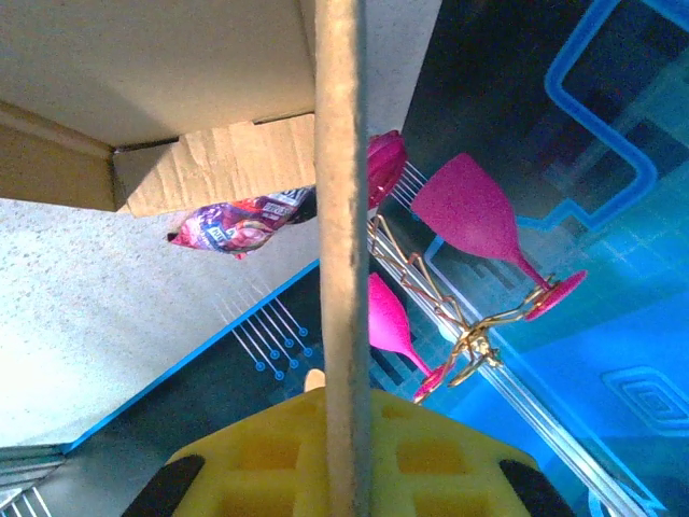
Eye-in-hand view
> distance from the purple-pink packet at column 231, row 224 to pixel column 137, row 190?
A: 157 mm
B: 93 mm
A
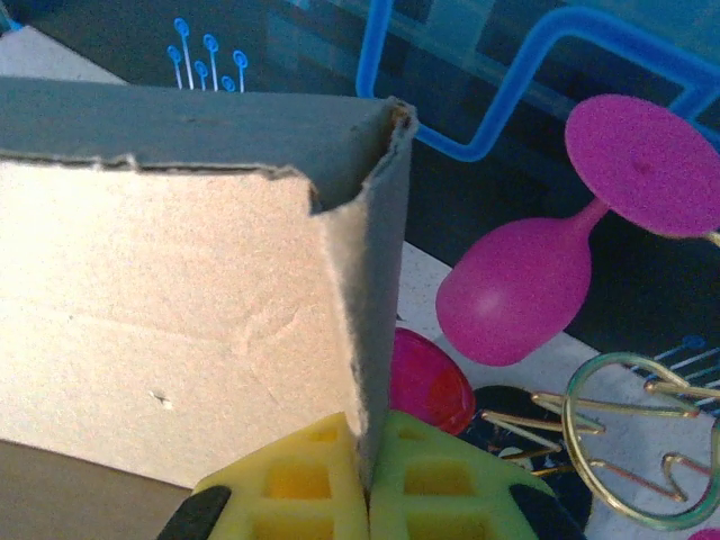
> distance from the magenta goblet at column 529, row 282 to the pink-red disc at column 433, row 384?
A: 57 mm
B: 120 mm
B
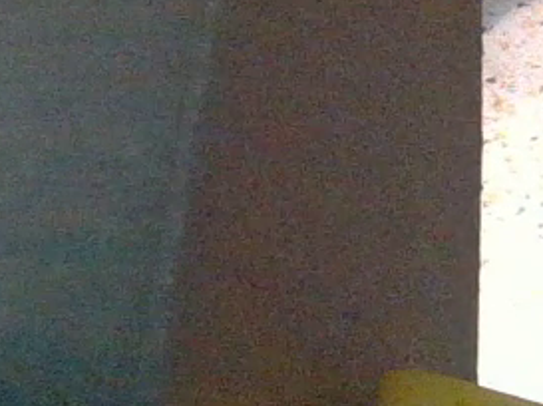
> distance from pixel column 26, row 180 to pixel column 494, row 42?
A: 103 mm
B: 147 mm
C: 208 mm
C
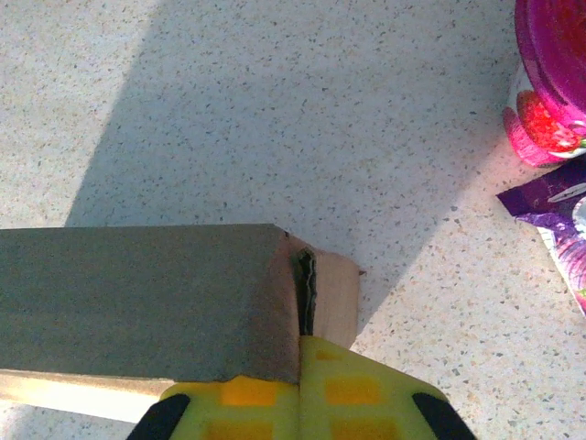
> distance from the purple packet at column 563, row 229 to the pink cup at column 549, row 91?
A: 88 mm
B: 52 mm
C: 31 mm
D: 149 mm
A
